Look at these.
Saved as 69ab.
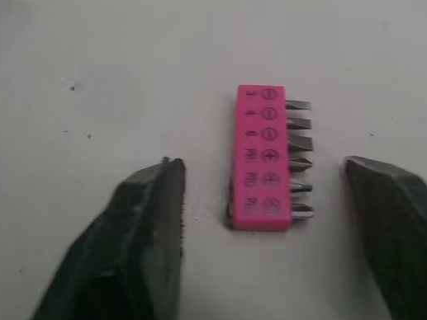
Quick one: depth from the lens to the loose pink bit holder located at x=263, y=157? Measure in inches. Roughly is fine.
approx. 4 in
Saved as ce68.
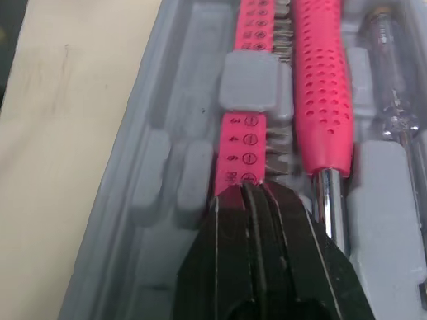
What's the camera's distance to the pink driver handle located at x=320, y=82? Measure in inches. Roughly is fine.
approx. 5 in
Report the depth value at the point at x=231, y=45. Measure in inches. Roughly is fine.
approx. 6 in
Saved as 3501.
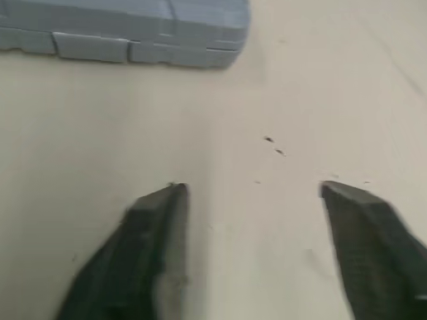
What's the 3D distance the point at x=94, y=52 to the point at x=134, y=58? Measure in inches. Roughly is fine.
approx. 1 in
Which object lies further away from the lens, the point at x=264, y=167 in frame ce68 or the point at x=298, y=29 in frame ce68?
the point at x=298, y=29 in frame ce68
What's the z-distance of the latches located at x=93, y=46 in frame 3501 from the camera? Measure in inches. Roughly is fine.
approx. 7 in
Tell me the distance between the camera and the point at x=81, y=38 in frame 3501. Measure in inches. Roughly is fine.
approx. 7 in
